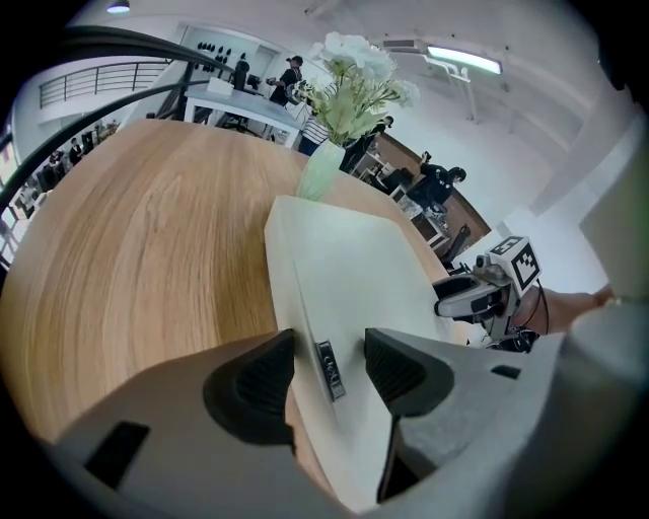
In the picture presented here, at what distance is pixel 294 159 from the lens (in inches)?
16.63

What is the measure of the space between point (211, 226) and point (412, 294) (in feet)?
0.885

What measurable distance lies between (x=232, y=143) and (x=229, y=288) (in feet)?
1.267

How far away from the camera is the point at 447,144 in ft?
7.345

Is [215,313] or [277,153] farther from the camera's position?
[277,153]

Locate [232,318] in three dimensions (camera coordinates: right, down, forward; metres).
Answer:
(-0.090, 0.060, 0.127)

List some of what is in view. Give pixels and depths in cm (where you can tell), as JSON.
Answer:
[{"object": "small metal clasp", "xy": [329, 371]}, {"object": "pale vase", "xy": [322, 172], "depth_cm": 23.6}]

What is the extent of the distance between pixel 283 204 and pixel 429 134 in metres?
4.228

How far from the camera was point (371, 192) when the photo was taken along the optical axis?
68.9 cm

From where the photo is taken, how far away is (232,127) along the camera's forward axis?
74.52 inches

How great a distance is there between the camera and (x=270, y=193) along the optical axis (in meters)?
0.264

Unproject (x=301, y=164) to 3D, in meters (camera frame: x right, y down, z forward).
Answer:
(-0.077, -0.279, 0.425)

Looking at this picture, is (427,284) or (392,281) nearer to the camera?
(392,281)

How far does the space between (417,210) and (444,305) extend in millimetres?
2139

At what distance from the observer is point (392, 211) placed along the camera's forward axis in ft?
2.294

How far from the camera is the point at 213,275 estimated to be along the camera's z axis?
0.138 m

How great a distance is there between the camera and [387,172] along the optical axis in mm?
3199

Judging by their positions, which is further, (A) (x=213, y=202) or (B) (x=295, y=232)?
(A) (x=213, y=202)
